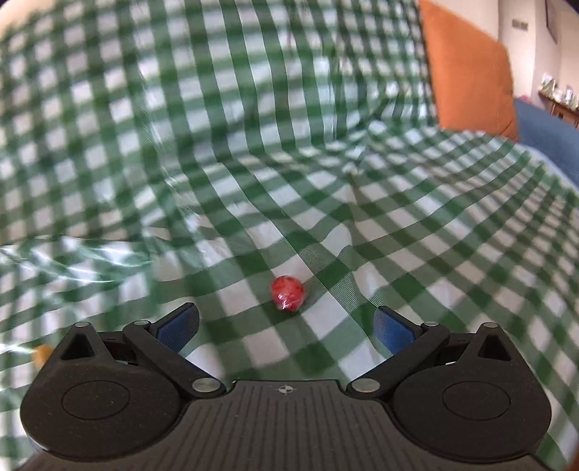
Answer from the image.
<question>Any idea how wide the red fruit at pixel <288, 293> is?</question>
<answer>2.7 cm</answer>
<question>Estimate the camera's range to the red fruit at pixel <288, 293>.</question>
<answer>21.7 cm</answer>
